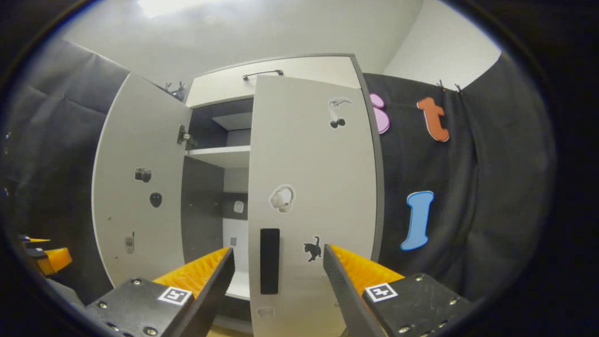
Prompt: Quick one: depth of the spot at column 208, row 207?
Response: Its depth is about 549 millimetres.

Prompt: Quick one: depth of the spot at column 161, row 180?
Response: Its depth is about 338 millimetres.

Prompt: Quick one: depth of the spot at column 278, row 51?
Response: Its depth is about 1462 millimetres.

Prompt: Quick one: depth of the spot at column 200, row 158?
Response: Its depth is about 492 millimetres.

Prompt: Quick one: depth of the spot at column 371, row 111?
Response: Its depth is about 382 millimetres.

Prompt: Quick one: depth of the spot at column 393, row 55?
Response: Its depth is about 1439 millimetres.

